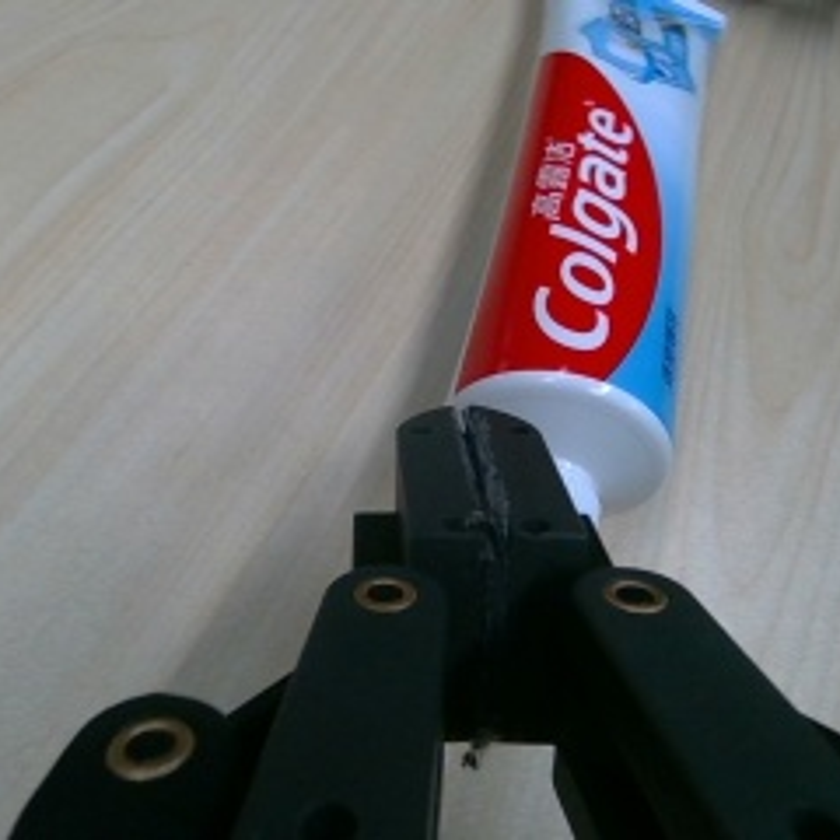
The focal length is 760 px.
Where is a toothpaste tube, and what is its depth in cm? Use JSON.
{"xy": [579, 323], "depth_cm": 11.2}
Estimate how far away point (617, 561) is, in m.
0.14
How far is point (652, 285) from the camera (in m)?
0.13
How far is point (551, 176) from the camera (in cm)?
14.3
